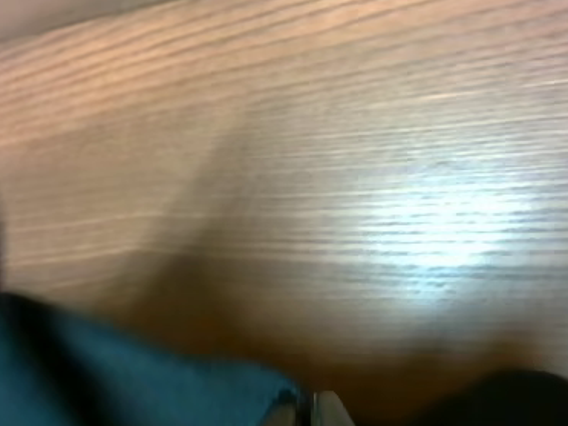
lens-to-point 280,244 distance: 26.2 centimetres.
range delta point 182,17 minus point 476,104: 7.1 centimetres.
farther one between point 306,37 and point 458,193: Point 306,37.
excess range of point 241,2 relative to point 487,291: 7.1 centimetres.
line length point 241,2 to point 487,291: 20.9 centimetres.
